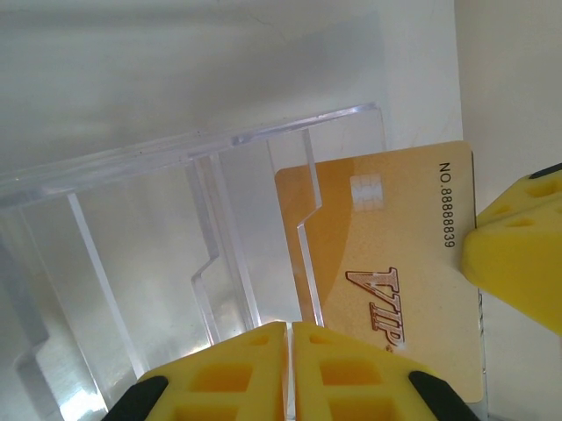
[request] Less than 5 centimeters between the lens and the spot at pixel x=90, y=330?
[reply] no
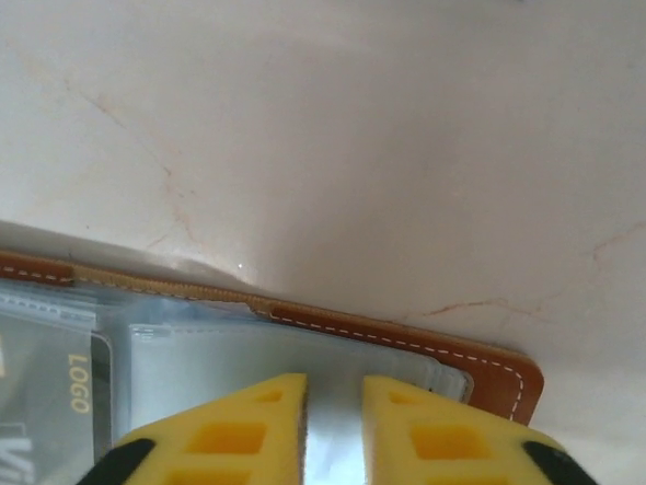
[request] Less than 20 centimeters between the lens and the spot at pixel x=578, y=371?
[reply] yes
